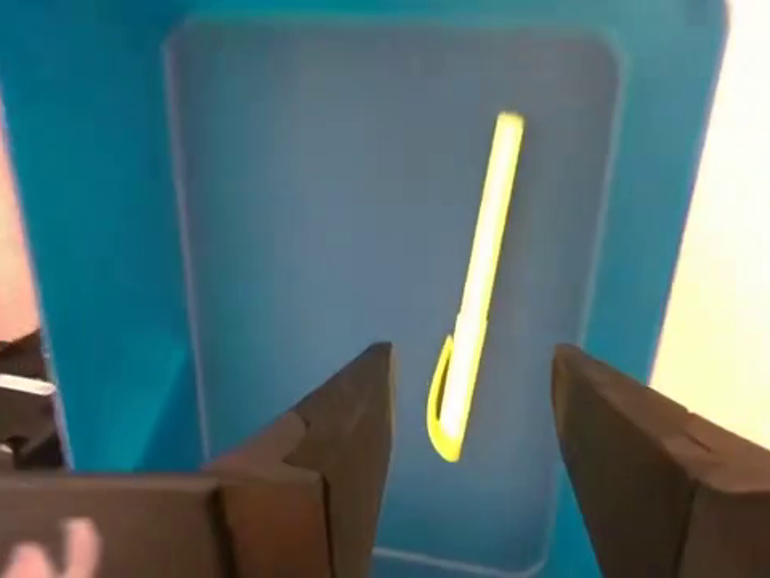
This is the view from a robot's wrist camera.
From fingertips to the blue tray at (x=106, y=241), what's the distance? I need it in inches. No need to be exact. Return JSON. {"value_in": 6}
